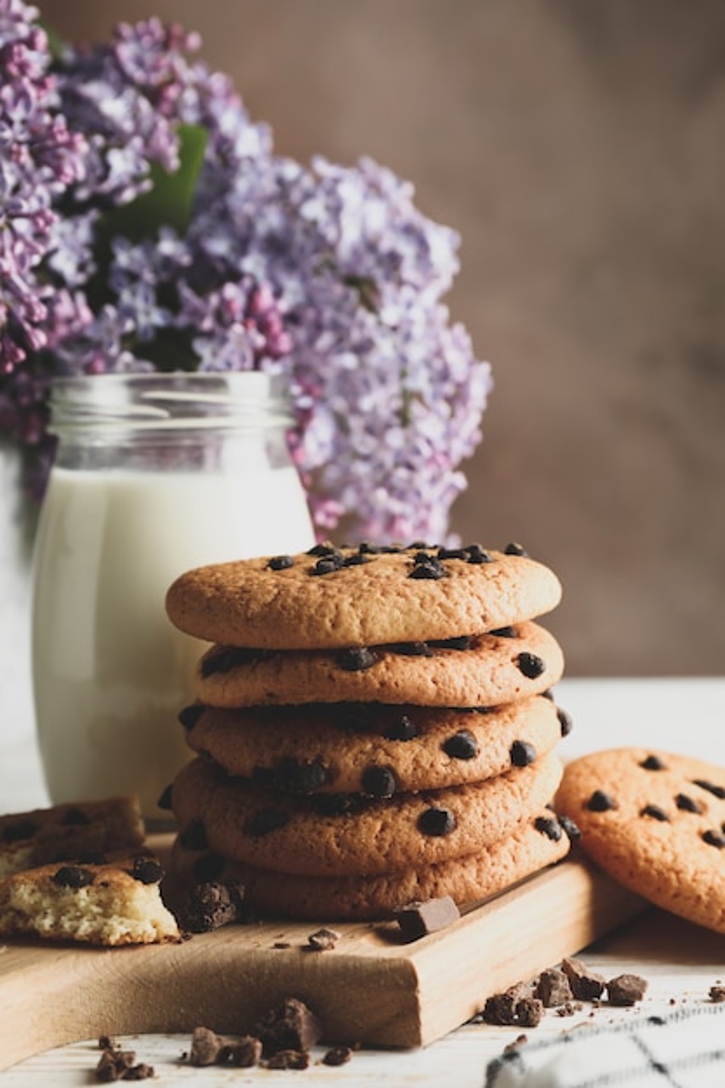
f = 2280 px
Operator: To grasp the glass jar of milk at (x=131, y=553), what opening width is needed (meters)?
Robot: Around 0.07 meters, I'd say.
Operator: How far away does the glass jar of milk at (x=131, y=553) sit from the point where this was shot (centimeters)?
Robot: The depth is 56 centimeters.
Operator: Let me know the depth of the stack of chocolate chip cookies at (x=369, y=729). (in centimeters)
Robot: Looks like 48 centimeters.
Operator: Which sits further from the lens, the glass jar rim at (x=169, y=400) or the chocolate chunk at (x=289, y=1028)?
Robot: The glass jar rim is further away.
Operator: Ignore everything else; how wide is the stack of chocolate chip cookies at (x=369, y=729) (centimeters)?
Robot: Just about 8 centimeters.
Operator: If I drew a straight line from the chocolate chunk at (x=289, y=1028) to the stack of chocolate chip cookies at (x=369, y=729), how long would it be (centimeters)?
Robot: I get 7 centimeters.
